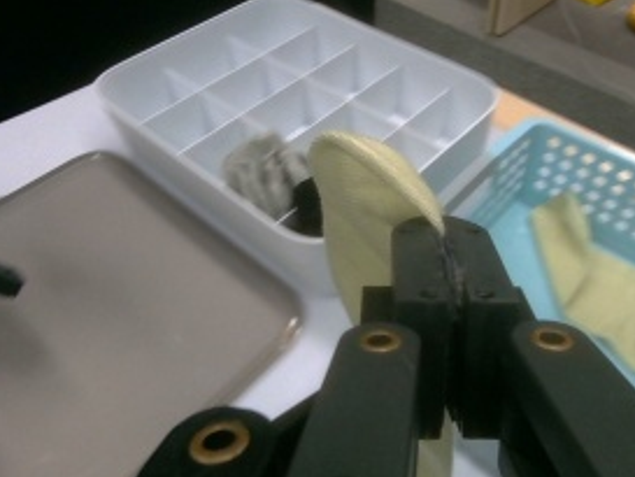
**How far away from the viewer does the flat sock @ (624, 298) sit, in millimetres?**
360

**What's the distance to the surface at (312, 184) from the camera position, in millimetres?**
371

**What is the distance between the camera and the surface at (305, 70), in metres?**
0.575

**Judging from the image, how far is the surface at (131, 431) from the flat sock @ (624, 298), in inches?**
14.3

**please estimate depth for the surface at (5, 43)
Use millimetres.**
1057

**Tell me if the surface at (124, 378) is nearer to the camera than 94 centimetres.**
yes

